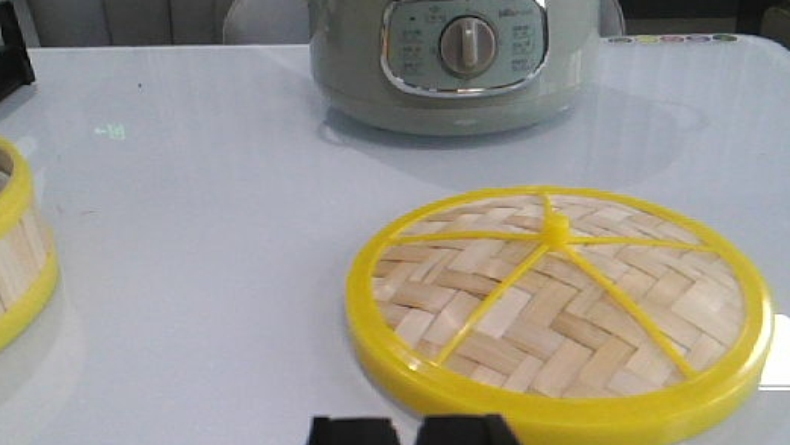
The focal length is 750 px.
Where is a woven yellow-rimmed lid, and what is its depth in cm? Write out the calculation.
Position in the image: (595, 318)
Endpoints: (349, 320), (771, 320)
Size in the image = 771 - 349 = 422 px
Real size ≈ 20.5 cm
Depth = focal length * real size / size in the image = 750 * 20.5 / 422 = 36.4 cm
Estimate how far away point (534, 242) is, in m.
0.392
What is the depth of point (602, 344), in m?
0.338
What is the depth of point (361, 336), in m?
0.365
